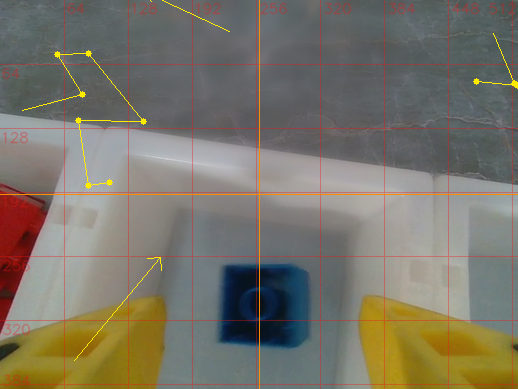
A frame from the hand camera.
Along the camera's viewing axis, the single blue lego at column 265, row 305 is 5.2 inches out.
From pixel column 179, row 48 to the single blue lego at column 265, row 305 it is 7.3 inches.
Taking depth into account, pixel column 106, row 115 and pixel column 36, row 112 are 1.9 inches apart.
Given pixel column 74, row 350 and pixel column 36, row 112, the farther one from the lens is pixel column 36, row 112.
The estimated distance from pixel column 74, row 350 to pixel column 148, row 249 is 3.1 inches.
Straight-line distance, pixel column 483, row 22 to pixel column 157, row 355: 11.5 inches.
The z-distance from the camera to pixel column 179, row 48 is 8.8 inches.
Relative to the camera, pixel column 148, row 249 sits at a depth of 5.8 inches.
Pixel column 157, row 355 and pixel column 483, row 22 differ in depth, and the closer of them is pixel column 157, row 355.
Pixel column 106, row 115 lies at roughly 8.2 inches from the camera.
